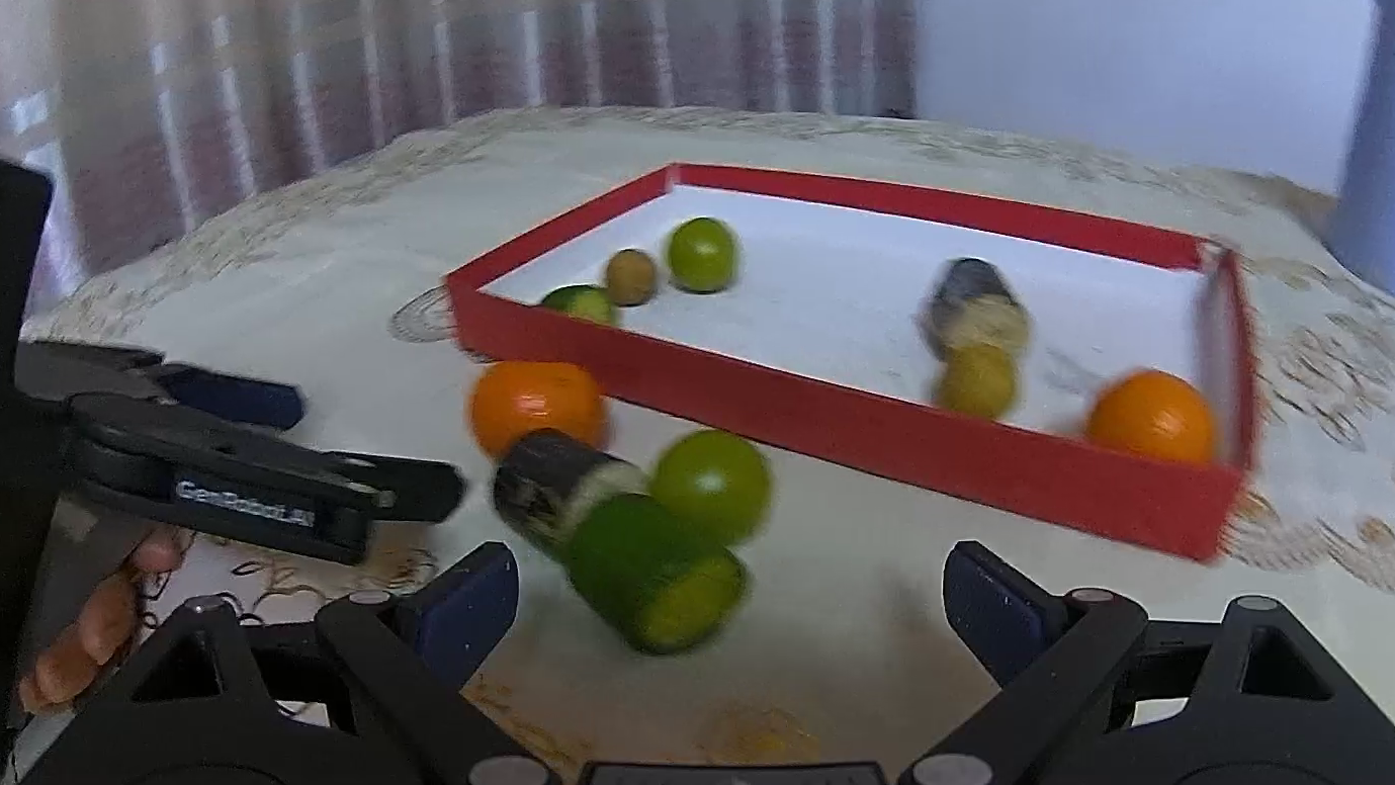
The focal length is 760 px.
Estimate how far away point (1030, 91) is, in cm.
116.6
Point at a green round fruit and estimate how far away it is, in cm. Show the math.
Position in the image: (713, 476)
Edges: (667, 450), (767, 513)
Apparent size = √((767 - 667)² + (513 - 450)²) = 118 px
Actual size ≈ 3.3 cm
Depth = focal length · actual size / apparent size = 760 · 3.3 / 118 = 21.3 cm
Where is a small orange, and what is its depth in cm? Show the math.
Position in the image: (516, 399)
Edges: (467, 414), (603, 398)
Apparent size = √((603 - 467)² + (414 - 398)²) = 137 px
Actual size ≈ 4.5 cm
Depth = focal length · actual size / apparent size = 760 · 4.5 / 137 = 25.0 cm
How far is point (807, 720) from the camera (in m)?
0.16
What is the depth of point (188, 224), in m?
0.79
